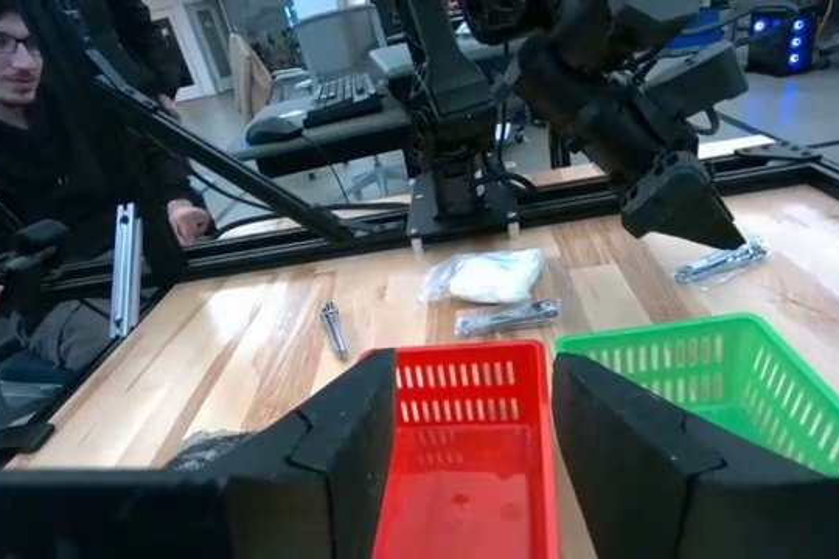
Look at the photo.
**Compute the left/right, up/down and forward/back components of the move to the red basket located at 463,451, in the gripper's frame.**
The hand-frame displacement from the fingertips to the red basket located at 463,451 is 1.2 centimetres right, 15.0 centimetres down and 15.7 centimetres forward.

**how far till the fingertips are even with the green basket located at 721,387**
Something like 15.6 centimetres.

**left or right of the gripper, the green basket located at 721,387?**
The answer is right.

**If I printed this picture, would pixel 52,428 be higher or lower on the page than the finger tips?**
In the picture, pixel 52,428 appears lower than the finger tips.

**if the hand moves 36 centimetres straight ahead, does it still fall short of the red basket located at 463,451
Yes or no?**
no

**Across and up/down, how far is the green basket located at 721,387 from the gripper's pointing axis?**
Move the gripper 16.2 centimetres right and 10.5 centimetres down.

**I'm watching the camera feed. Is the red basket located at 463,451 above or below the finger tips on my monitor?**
The red basket located at 463,451 appears below the finger tips in the image.

